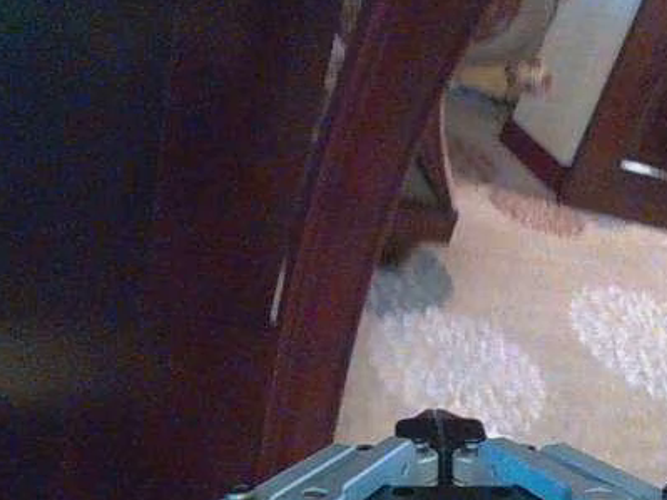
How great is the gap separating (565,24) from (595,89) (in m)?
0.328

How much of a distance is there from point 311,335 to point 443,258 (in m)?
0.981

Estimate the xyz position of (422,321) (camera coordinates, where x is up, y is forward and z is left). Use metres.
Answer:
(-0.139, 1.249, -0.173)

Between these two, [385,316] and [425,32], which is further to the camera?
[385,316]

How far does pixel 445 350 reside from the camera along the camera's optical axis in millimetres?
1182

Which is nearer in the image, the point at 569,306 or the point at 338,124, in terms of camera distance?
the point at 338,124

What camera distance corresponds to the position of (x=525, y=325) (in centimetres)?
132.1

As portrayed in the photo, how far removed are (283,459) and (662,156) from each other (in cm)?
174.7

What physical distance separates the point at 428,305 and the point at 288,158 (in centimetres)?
57.9

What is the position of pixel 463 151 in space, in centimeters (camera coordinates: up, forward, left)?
(33.0, 217.9, -44.0)

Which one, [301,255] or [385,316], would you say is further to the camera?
[385,316]

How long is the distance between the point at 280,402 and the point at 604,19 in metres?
1.772

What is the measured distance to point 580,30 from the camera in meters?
2.006

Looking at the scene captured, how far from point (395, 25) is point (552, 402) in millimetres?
887

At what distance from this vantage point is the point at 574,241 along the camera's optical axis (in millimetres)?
1756

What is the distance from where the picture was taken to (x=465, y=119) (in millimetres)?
2480

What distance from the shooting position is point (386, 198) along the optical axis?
502 millimetres

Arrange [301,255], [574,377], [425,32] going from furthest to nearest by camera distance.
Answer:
1. [574,377]
2. [301,255]
3. [425,32]

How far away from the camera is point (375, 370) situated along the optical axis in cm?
109.0

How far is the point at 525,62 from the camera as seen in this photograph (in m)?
1.200

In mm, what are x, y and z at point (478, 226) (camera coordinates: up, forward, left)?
(61, 1687, -382)

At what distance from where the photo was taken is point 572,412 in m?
1.101

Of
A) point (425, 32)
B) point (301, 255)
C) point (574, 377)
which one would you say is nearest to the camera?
point (425, 32)
